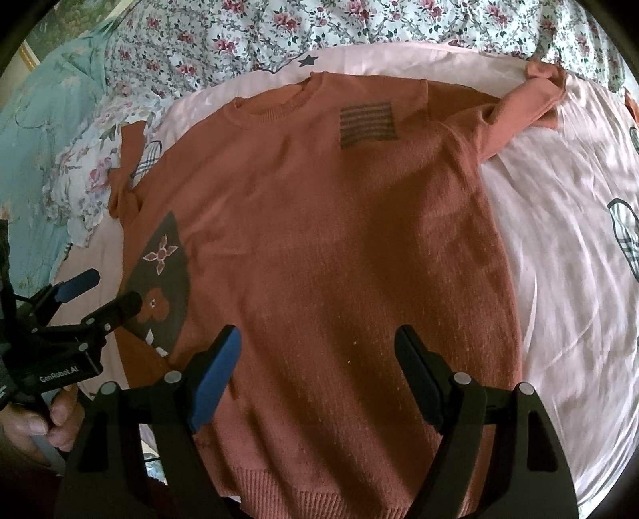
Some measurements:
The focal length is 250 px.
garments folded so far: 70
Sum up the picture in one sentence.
Black grippers are held over a rust-orange sweater laid out on a bed with pink and floral bedding.
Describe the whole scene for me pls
A rust-orange sweater is spread out on a pale pink sheet, with floral bedding and a teal fabric behind it. The sweater has a striped patch near the neck and a dark patch with flower shapes on one side. Black gripper jaws come in from the bottom, and a hand and another black gripper show at the lower left.
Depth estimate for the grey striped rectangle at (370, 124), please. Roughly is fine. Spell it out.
two hundred seventy millimetres
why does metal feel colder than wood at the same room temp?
Metal conducts heat away from your skin faster than wood does.
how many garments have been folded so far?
70 garments
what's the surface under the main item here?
A bed with a pale pink sheet
